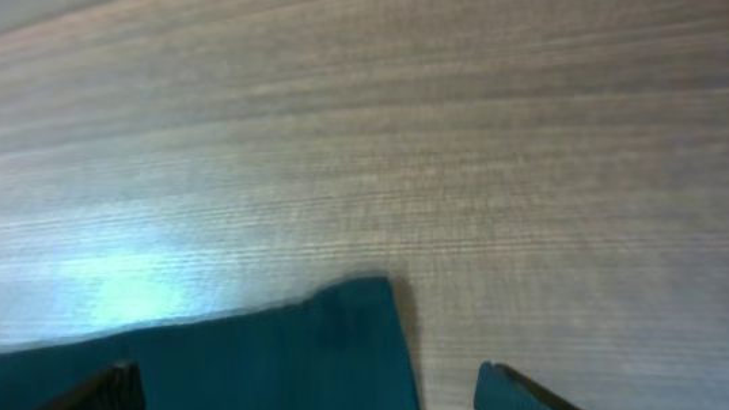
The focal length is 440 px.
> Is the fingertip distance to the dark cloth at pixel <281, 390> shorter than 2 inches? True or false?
false
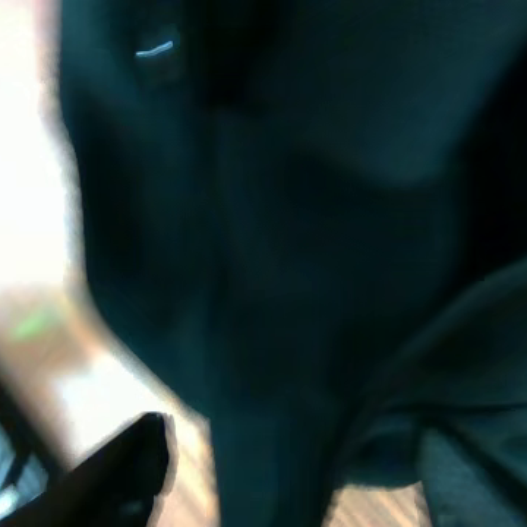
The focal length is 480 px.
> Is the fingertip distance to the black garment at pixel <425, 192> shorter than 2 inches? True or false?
false
